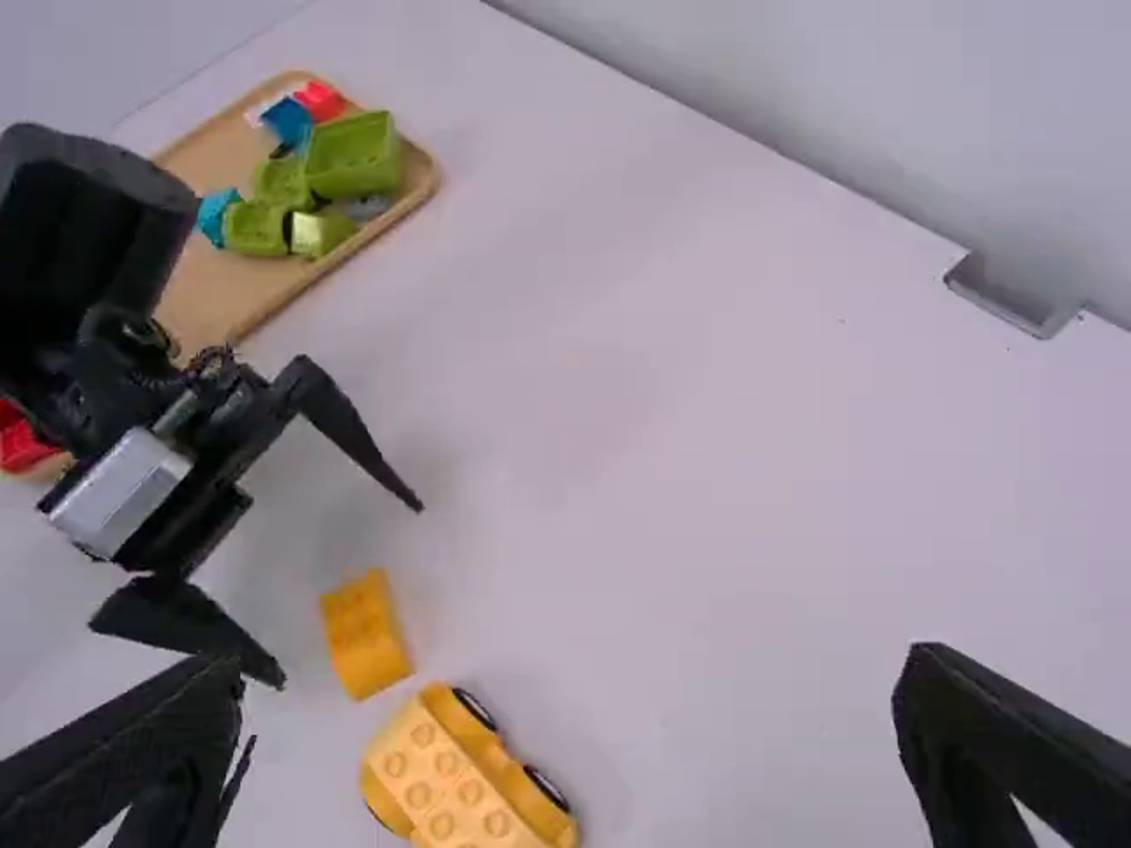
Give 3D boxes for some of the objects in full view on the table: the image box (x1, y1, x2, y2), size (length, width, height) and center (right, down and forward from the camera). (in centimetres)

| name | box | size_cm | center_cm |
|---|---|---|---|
| orange toy block | [320, 569, 412, 700] | [5.4, 3.7, 2.2] | [-9.9, 10.8, 35.1] |

